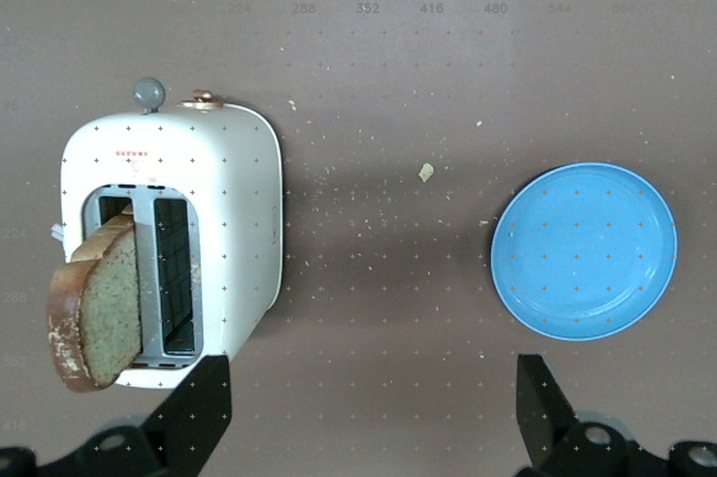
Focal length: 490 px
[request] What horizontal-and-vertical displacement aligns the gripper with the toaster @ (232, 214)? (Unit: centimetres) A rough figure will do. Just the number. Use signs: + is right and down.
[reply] [-13, -2]
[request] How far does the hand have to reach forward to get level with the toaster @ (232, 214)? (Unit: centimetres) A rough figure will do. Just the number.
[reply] 22
